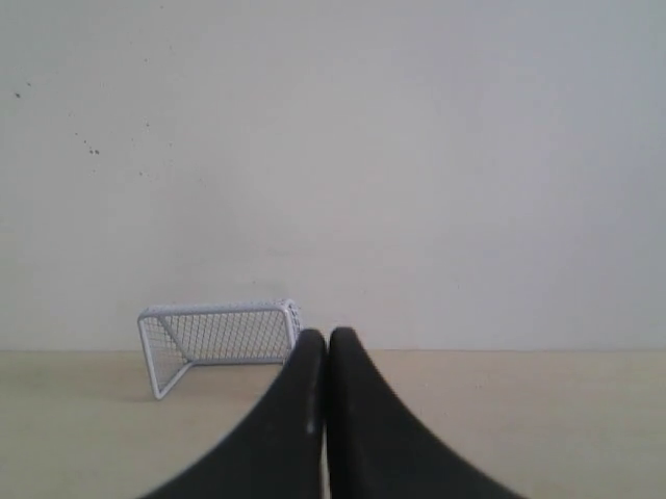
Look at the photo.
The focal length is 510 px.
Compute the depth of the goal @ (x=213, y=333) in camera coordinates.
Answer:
Somewhere near 75.2 cm.
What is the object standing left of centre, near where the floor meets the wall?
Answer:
It is a small white goal with a net.
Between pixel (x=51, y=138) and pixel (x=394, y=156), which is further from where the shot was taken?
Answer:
Looks like pixel (x=51, y=138).
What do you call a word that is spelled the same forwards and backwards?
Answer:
It is called a palindrome.
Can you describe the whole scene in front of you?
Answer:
I see a mostly empty tan surface with a plain, pale wall behind it that has a few dark specks at the upper left. A small white goal with a net stands to the left of centre. My two dark gripper fingers point into the view from the bottom, close together.
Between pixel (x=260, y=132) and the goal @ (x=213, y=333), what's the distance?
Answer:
Roughly 30.0 cm.
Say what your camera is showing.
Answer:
A small white netted goal stands on a tan surface in front of a plain pale wall, with dark gripper fingers reaching in from the bottom.
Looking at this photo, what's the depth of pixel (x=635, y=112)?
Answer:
Somewhere near 56.6 cm.
